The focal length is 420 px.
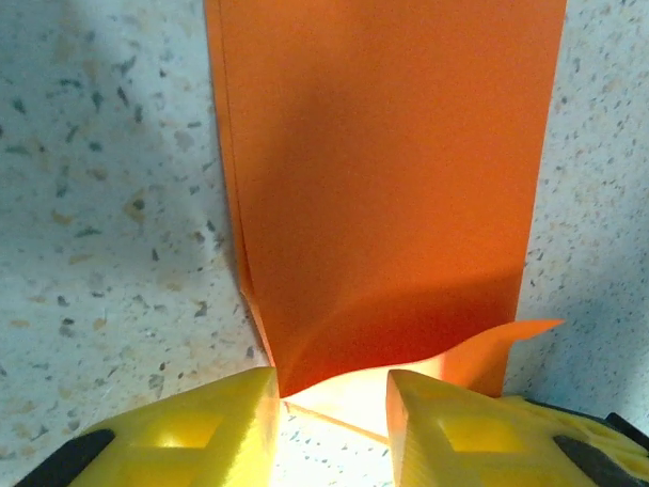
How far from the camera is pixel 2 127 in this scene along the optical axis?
62 mm

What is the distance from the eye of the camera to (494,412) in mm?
70

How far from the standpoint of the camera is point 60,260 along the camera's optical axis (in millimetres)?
72

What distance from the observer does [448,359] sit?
0.446 feet

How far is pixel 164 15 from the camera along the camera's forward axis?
0.224 feet

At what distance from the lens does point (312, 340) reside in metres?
0.104

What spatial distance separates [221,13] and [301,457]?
11.0 centimetres

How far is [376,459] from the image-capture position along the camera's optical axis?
134 millimetres

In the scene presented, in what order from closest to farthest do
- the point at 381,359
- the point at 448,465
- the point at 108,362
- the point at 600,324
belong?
1. the point at 448,465
2. the point at 108,362
3. the point at 381,359
4. the point at 600,324

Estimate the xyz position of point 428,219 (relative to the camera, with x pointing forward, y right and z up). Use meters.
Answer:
(0.112, 0.028, 0.006)

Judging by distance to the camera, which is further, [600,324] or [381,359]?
[600,324]

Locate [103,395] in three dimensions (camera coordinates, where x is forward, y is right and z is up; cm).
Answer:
(8.2, -4.4, -3.0)

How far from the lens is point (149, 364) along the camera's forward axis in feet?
0.281

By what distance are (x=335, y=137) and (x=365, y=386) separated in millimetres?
72

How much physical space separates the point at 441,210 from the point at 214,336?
6.7 centimetres

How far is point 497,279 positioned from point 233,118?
0.101 meters

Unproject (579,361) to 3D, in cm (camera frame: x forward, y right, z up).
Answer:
(19.1, 11.8, -5.5)

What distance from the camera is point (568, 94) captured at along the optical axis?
0.128 meters

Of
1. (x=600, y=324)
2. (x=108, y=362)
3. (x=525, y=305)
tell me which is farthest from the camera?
(x=600, y=324)

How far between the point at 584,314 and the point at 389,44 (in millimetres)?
153

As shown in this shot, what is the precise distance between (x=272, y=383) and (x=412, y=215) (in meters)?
0.055

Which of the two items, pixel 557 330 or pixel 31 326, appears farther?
pixel 557 330

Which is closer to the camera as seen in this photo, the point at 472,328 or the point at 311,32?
the point at 311,32
